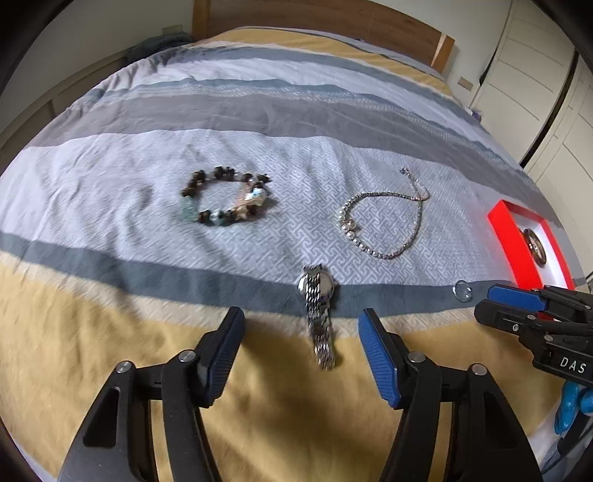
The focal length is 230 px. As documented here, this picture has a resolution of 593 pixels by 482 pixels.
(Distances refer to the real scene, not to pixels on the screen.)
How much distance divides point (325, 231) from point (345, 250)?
21mm

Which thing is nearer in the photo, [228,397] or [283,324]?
[228,397]

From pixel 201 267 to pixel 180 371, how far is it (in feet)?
0.27

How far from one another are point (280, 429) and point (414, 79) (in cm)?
143.8

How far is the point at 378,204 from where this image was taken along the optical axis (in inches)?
7.51

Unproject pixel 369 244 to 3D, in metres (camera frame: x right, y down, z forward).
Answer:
(0.051, -0.006, 0.167)

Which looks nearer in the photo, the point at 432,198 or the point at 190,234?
the point at 190,234

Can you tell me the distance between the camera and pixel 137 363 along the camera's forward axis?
0.302ft

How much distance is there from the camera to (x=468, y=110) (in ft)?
4.00

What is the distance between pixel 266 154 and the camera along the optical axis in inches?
8.23

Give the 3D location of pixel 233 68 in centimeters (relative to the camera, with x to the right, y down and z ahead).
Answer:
(-17.1, -46.1, 41.6)

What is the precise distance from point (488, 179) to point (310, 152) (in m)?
0.36

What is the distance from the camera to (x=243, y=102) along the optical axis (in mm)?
286

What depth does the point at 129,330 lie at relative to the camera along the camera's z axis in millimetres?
100

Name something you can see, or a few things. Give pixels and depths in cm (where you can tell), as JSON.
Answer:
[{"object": "dark beaded bracelet", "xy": [223, 200]}, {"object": "silver chain necklace", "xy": [385, 219]}, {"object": "silver watch", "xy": [317, 311], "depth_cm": 13.7}]

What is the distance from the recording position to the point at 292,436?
9.3cm

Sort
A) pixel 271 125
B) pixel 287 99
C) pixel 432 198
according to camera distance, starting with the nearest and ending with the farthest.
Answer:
pixel 432 198 < pixel 271 125 < pixel 287 99

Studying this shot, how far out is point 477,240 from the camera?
197 mm
